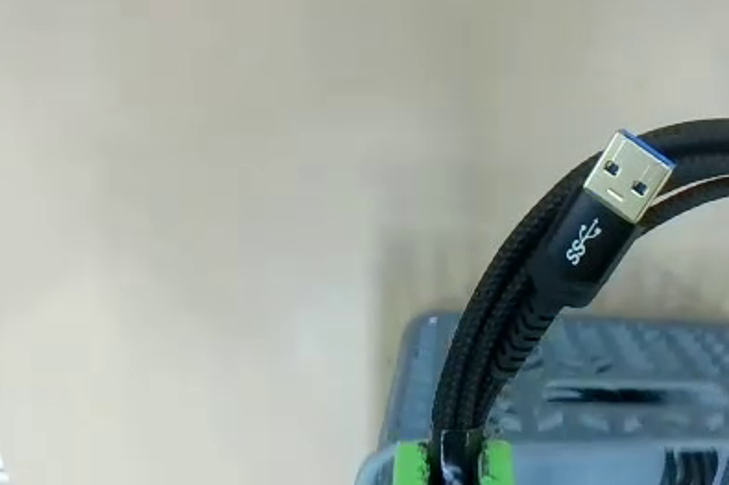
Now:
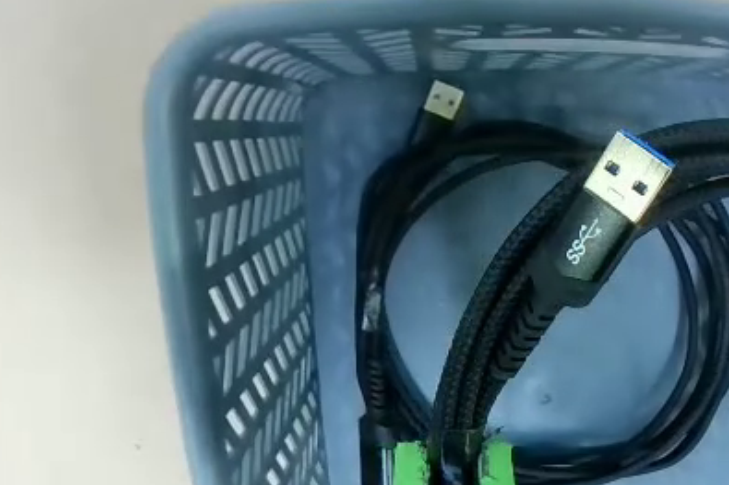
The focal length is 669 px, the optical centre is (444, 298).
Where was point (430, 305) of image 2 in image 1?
hidden
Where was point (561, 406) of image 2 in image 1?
out of view
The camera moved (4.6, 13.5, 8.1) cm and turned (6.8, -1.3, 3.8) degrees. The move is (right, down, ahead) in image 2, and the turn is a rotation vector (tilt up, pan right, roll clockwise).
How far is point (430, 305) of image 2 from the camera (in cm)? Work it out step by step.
Match in image 1: hidden, so can't triangulate
Depth ~ 27.9 cm
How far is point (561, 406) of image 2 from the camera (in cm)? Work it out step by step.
Match in image 1: out of view, so can't triangulate
Depth ~ 29.3 cm
